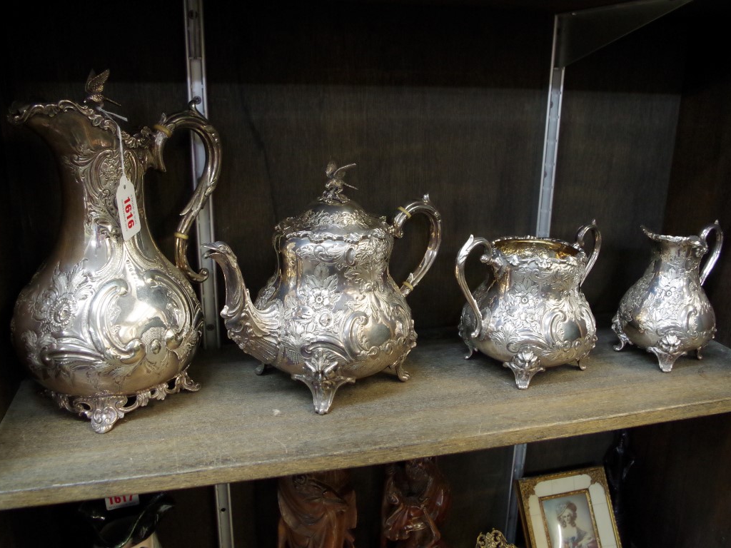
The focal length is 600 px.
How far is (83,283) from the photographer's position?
2.01 ft

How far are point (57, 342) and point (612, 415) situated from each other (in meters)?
0.61

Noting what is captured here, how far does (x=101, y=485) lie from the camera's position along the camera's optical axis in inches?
21.5

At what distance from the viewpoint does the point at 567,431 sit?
0.67m

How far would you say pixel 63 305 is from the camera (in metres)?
0.61

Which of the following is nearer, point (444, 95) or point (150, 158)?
point (150, 158)

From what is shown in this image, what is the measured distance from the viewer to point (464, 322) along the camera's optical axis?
0.80m

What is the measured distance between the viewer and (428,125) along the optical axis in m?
0.83

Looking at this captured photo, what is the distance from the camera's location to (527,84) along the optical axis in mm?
853

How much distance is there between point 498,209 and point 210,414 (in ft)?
1.65

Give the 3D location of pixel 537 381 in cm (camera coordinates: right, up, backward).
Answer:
(22, -14, -77)

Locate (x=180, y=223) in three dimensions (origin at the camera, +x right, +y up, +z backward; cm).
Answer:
(-22, 6, -70)

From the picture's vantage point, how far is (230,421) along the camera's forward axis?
0.65 meters

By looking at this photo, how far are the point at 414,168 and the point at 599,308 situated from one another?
41 cm

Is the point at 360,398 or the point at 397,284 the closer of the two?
the point at 360,398

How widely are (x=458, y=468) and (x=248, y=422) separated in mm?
487

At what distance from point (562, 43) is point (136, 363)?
695mm

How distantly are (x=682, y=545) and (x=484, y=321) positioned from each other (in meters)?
0.56

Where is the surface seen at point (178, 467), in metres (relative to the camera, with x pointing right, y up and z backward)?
(-0.18, -0.18, -0.57)

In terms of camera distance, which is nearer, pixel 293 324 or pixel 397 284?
pixel 293 324

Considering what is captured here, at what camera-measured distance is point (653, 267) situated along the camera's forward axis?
32.4 inches

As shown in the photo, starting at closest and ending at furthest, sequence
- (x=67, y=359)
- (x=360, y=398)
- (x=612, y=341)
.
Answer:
(x=67, y=359), (x=360, y=398), (x=612, y=341)

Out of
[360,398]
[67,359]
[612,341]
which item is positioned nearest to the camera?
[67,359]
